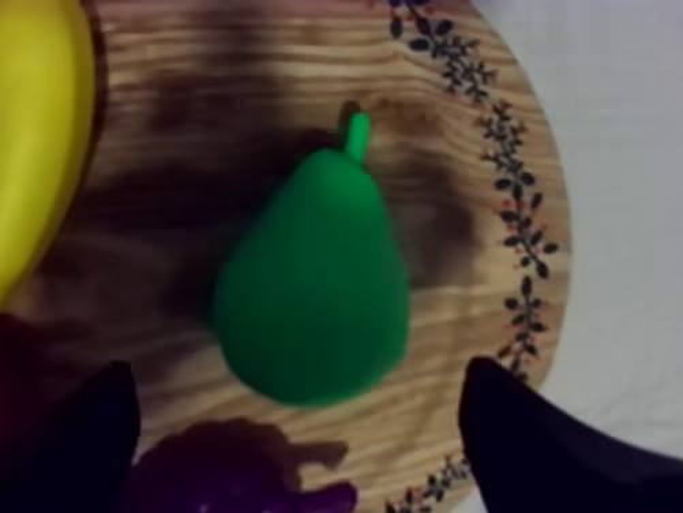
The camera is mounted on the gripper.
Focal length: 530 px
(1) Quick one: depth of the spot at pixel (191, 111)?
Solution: 0.175 m
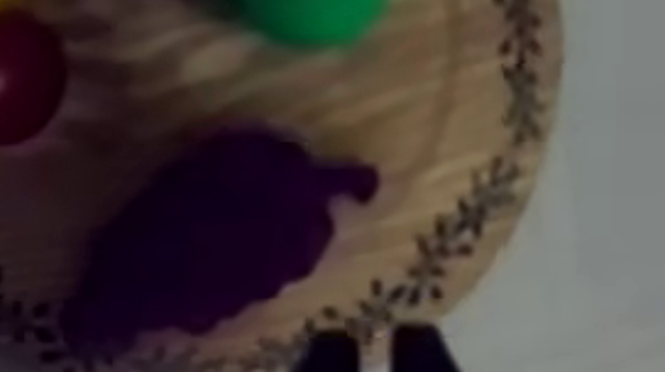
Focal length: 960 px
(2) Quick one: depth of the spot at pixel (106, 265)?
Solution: 0.355 m
